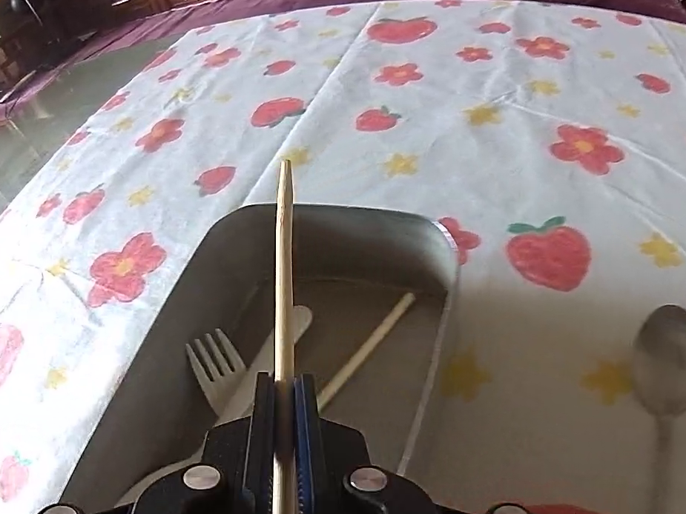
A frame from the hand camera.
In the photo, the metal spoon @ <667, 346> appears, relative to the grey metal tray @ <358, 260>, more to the right.
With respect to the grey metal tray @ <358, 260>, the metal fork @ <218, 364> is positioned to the left in the frame.
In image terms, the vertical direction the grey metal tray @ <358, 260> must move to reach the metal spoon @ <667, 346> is down.
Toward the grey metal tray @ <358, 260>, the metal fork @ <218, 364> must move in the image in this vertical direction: up.
